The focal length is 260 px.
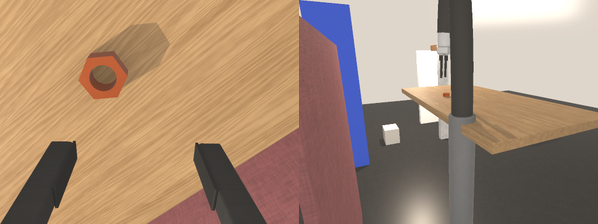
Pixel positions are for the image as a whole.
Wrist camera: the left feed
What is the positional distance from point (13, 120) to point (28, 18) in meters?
0.088

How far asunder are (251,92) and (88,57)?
0.136 metres

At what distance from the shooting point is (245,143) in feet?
0.791

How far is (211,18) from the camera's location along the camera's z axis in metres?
0.192

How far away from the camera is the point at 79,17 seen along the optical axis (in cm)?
18.6

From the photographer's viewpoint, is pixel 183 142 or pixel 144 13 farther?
pixel 183 142

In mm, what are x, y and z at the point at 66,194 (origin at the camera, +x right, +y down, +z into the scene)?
(-84, 84, 255)

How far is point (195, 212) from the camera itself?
73.4 centimetres

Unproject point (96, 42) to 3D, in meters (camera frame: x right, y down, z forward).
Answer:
(-0.041, -0.053, 0.194)

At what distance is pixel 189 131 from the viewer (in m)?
0.232

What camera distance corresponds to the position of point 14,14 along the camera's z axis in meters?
0.182

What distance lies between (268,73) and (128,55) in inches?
4.47

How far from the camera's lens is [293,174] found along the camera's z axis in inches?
24.46

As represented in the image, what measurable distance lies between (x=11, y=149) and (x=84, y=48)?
4.69 inches

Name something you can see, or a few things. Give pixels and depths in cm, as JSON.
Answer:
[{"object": "nut", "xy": [99, 87], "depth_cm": 19.8}]

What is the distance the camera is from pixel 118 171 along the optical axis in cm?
24.6
